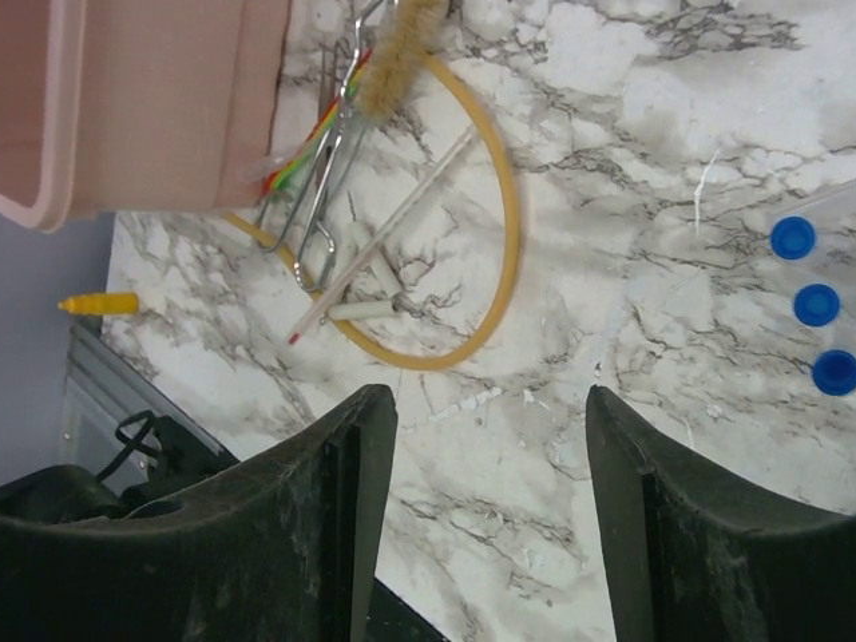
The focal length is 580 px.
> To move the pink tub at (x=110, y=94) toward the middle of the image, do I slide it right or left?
right
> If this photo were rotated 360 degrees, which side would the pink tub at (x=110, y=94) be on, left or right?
left
